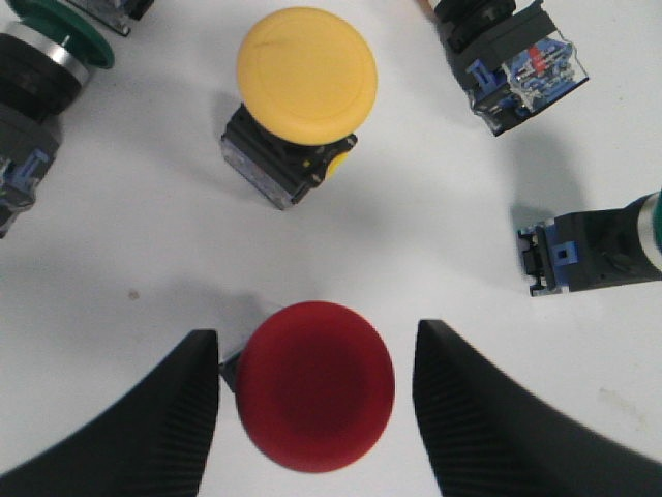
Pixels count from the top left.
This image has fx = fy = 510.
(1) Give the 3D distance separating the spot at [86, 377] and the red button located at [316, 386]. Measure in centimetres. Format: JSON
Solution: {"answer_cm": 10.4}
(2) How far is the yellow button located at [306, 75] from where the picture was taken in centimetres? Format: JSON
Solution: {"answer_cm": 13.7}
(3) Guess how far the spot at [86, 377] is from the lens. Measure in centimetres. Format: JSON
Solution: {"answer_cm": 18.2}
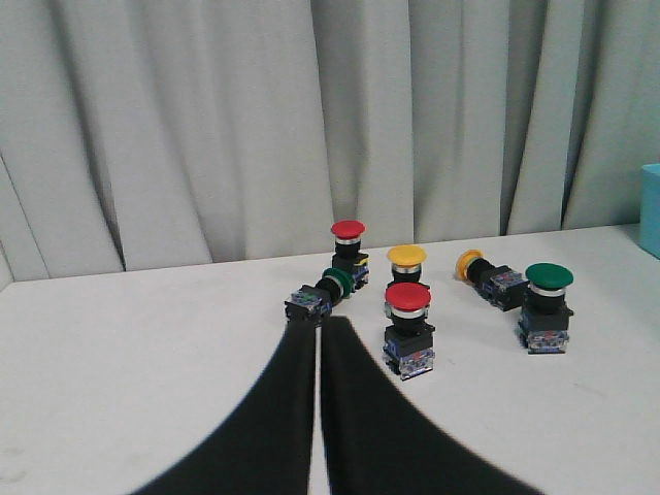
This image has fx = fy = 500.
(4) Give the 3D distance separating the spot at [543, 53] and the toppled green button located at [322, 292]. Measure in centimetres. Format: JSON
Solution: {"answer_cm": 37.1}
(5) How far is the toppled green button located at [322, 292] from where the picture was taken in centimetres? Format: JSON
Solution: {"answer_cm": 51.8}
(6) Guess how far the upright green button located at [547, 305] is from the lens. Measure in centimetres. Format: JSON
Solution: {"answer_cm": 43.5}
